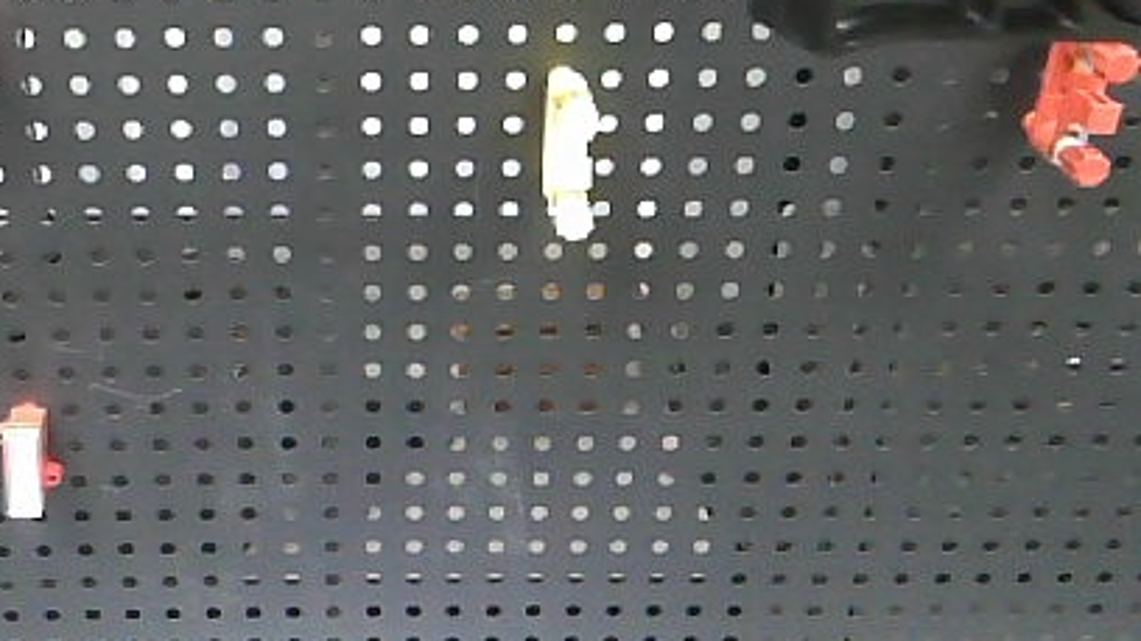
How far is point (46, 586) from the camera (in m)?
0.54
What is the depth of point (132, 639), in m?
0.55
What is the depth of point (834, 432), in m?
0.51
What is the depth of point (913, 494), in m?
0.52
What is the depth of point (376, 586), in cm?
54.1
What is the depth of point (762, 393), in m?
0.50
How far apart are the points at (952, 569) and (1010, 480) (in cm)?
4.4
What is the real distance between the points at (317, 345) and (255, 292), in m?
0.03
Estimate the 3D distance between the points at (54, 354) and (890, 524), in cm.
32.4
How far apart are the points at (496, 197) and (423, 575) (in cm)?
16.0
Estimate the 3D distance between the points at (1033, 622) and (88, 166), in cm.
41.0
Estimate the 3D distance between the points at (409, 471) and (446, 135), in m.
0.13
